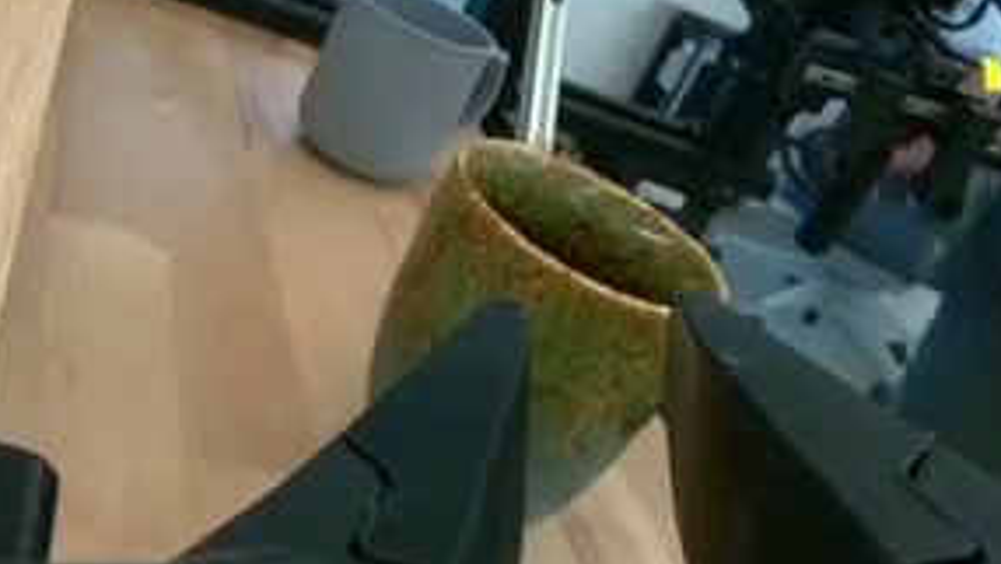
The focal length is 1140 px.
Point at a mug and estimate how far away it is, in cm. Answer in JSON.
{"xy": [404, 82], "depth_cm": 62.4}
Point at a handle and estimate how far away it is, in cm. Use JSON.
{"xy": [498, 64], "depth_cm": 69.9}
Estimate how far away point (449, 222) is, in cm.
35.8
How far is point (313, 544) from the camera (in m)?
0.06
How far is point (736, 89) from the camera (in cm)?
98.4
